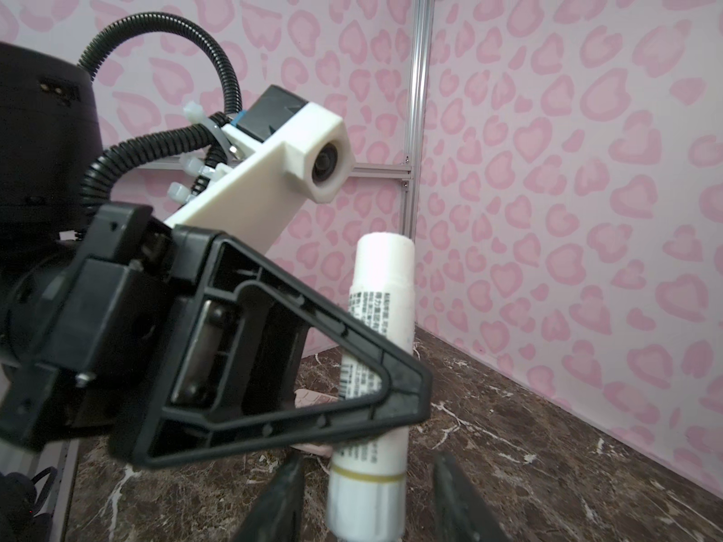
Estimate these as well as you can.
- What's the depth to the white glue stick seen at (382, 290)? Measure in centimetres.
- Maybe 10.6 cm.
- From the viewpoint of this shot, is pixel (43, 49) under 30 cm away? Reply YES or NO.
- NO
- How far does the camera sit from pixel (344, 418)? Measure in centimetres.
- I'd say 9.1 cm.
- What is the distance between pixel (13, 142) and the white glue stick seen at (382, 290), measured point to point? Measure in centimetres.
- Around 14.0 cm.
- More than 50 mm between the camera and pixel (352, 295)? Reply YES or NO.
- YES
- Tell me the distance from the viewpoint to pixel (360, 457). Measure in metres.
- Close to 0.091 m.
